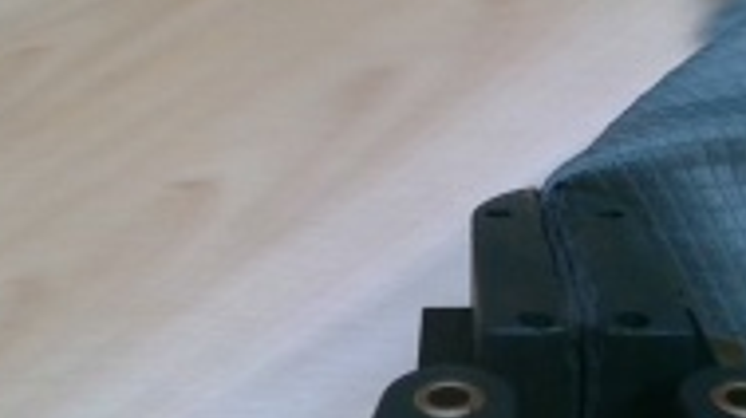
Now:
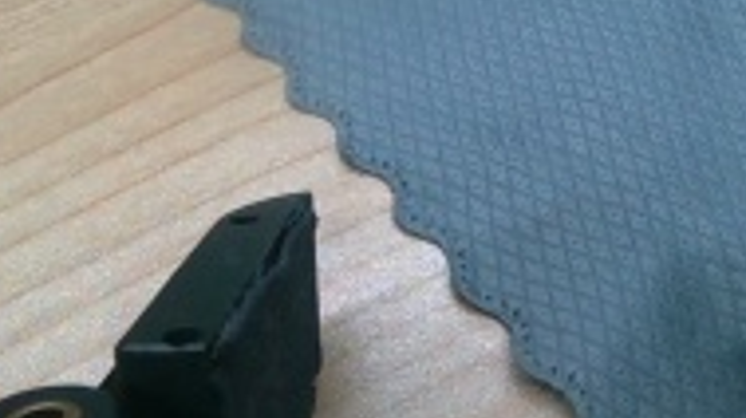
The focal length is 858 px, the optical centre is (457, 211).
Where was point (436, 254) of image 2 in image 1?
out of view
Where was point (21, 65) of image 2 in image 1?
out of view
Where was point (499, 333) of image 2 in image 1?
out of view
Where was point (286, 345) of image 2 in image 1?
on the gripper
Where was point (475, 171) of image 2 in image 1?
out of view
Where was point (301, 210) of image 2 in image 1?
on the gripper
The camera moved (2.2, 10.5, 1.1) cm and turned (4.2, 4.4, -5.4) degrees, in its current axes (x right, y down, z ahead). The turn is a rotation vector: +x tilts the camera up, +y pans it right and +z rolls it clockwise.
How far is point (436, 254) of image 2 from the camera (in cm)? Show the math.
In image 1: out of view, so can't triangulate
Depth by eye ≈ 11.6 cm
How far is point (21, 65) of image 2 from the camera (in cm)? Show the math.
In image 1: out of view, so can't triangulate
Depth by eye ≈ 13.1 cm
